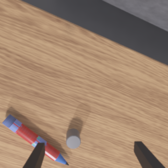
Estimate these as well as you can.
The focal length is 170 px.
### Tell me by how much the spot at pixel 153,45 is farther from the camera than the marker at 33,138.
~93.7 centimeters

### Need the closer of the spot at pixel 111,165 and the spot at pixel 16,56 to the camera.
The spot at pixel 16,56

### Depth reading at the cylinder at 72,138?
~27.1 centimeters

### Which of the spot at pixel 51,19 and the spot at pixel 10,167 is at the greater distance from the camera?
The spot at pixel 10,167

